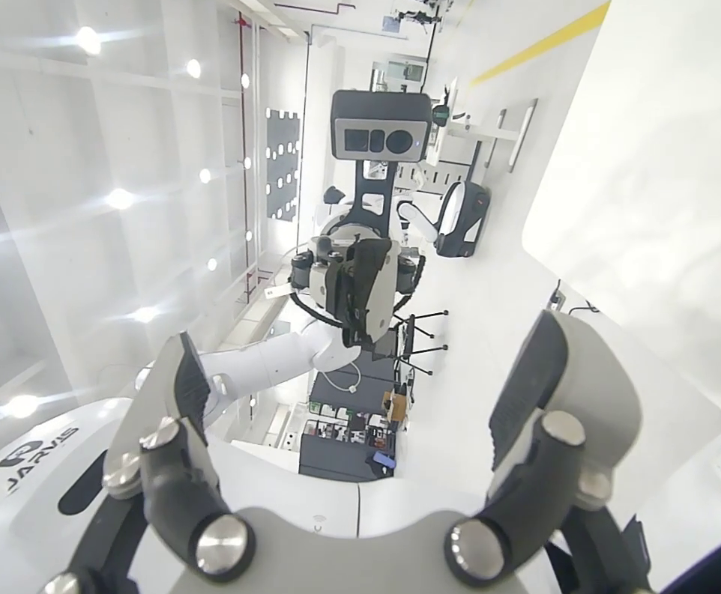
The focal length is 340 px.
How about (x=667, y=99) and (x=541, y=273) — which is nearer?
(x=667, y=99)

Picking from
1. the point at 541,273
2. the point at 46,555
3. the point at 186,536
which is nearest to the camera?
the point at 186,536

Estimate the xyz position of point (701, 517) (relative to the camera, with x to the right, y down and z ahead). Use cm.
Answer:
(57.5, 37.5, 56.1)

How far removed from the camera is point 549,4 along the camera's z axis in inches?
99.19

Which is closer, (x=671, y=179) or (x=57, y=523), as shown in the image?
(x=57, y=523)

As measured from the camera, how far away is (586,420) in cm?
7.7

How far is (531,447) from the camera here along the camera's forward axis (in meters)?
0.071

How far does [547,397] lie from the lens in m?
0.079

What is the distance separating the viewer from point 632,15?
0.479 metres

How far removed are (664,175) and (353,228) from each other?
34.8 cm

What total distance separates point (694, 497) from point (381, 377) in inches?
172.07

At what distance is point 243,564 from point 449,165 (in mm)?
3855

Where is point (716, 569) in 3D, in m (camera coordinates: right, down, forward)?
(0.555, 0.427, 0.513)

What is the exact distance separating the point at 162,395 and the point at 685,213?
46.0 centimetres

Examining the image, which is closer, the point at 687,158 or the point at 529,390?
the point at 529,390

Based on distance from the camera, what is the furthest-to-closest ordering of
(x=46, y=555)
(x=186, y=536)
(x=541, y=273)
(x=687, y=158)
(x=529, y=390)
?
(x=541, y=273) > (x=687, y=158) > (x=46, y=555) > (x=529, y=390) > (x=186, y=536)

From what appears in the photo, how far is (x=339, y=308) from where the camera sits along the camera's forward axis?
0.193 m

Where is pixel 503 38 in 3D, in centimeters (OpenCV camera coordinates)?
(138.1, -249.7, 339.1)

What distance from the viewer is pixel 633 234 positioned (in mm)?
396

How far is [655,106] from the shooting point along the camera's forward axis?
40.6 centimetres

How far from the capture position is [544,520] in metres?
0.061

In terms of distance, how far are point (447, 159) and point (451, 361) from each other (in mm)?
2065
